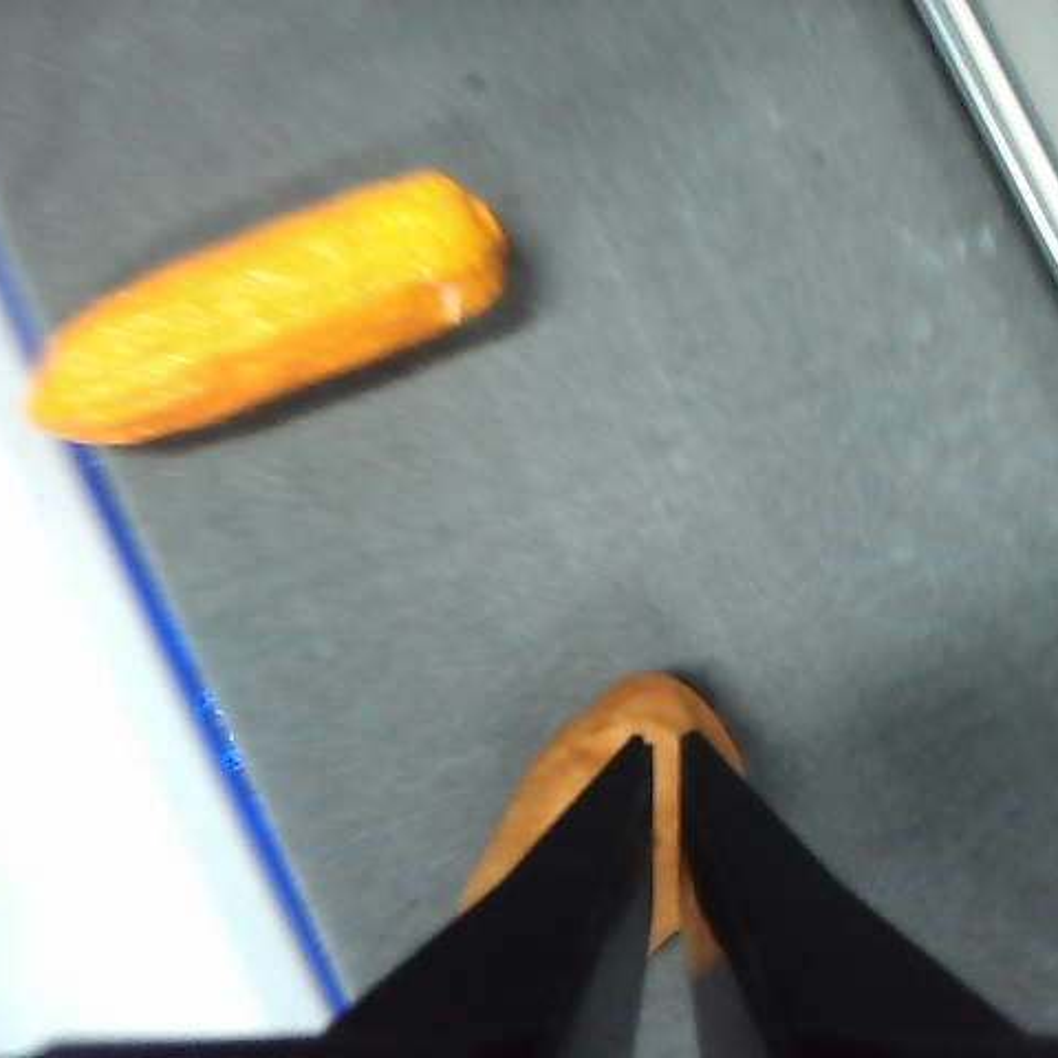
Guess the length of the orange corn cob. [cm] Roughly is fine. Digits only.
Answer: 14
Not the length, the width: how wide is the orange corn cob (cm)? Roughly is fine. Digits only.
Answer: 4
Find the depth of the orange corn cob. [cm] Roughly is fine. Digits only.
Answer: 27
